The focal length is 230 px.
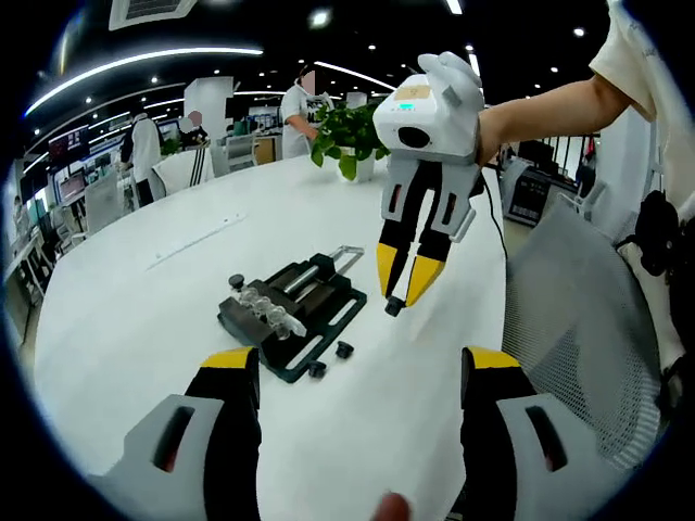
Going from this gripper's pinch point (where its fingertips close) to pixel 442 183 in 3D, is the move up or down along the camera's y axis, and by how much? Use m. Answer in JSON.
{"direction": "up", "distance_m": 0.116}

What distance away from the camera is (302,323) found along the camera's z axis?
0.236m

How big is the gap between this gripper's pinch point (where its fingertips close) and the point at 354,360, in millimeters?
121

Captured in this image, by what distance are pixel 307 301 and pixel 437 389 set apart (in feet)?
0.564

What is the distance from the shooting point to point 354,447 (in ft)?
0.465

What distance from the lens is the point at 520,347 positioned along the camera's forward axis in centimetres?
23.1

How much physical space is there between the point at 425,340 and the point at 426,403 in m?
0.081

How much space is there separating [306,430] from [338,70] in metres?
5.898

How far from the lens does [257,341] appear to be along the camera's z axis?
0.190 metres

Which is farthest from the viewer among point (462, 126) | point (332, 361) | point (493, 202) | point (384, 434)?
point (493, 202)

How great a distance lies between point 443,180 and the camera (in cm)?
17.3

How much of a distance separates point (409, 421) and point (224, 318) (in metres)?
0.222

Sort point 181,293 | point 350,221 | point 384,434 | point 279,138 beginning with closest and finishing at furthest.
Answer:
point 384,434 < point 181,293 < point 350,221 < point 279,138

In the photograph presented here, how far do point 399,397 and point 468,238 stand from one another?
15.55 inches

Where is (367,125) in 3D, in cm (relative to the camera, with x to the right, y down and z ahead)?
(4.1, -42.4, 67.9)

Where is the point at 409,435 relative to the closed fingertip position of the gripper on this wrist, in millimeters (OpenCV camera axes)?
(44, 101, 35)

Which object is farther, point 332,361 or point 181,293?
point 181,293

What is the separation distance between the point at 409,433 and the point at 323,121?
0.862 m

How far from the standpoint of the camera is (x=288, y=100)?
132.5cm

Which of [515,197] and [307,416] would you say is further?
[515,197]

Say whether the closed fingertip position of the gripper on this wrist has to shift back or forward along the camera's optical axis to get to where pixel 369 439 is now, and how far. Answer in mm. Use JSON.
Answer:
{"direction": "forward", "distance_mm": 34}

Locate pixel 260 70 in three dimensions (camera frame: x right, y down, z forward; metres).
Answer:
(-2.165, -4.171, 3.652)

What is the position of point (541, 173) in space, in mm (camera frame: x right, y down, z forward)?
(2362, -1020, 2079)

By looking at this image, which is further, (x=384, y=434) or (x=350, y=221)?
(x=350, y=221)

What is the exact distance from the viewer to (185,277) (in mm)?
322

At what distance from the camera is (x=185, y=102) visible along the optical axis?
2949mm

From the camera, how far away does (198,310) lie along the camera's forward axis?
26.3cm
